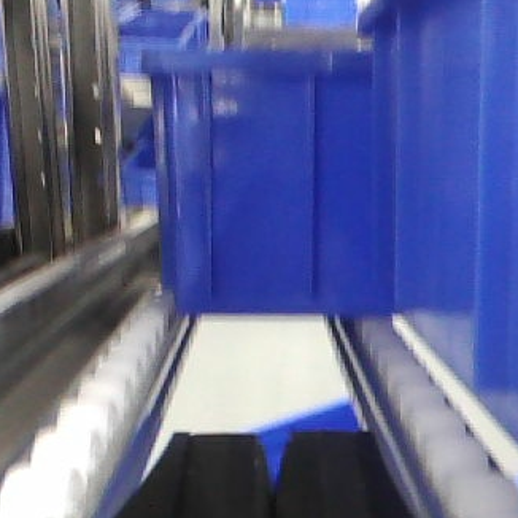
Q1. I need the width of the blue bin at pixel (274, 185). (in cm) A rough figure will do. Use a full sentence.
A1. The physical width of the blue bin at pixel (274, 185) comes out to 15 centimeters.

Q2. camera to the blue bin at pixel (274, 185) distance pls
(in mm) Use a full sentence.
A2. The blue bin at pixel (274, 185) sits 519 millimeters from the camera.

